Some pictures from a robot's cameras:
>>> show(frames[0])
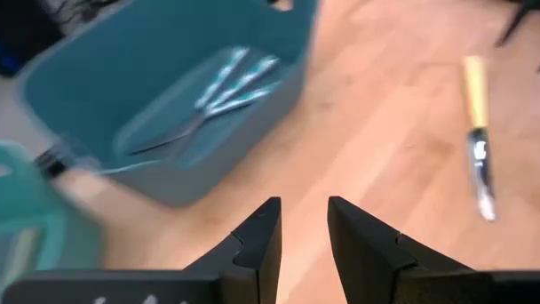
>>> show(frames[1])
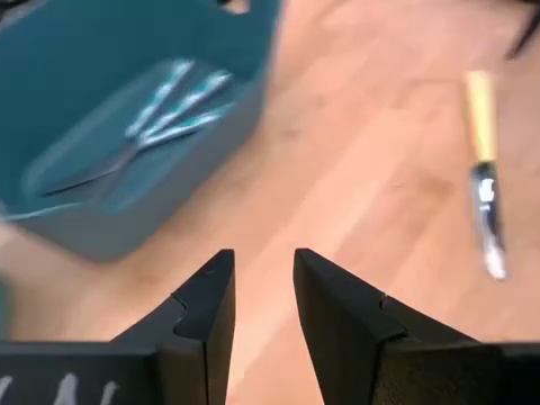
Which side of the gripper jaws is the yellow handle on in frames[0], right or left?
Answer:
right
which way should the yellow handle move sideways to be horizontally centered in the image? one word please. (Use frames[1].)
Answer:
left
